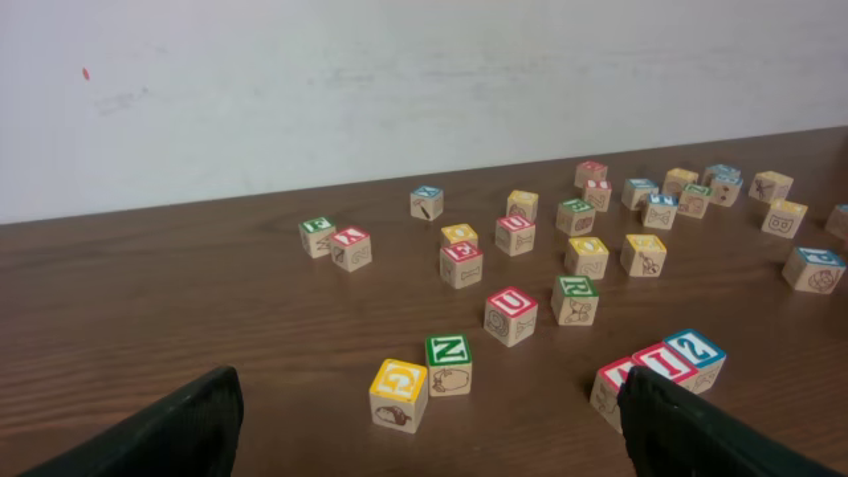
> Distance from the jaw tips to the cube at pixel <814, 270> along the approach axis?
25.7 centimetres
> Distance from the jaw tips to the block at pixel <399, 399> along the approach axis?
11.9 centimetres
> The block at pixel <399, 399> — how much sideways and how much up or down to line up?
Left: 1.6 centimetres, down: 12.7 centimetres
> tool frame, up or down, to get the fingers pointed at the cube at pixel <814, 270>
Down
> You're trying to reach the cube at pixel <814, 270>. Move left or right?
Right
